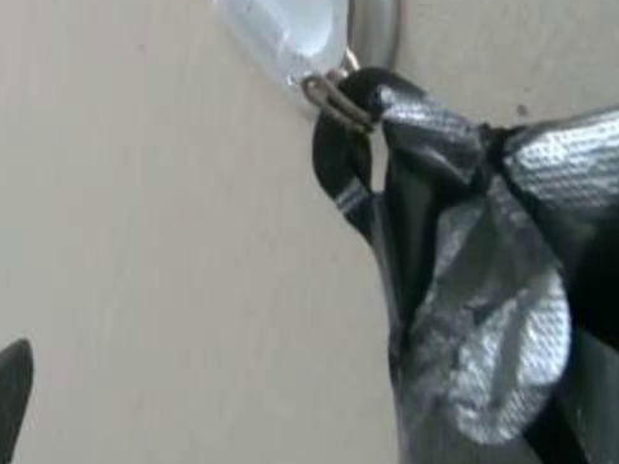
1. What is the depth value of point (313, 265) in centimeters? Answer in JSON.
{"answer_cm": 18.6}
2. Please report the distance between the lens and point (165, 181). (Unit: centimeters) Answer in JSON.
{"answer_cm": 21.6}
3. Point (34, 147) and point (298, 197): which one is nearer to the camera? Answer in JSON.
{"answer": "point (298, 197)"}
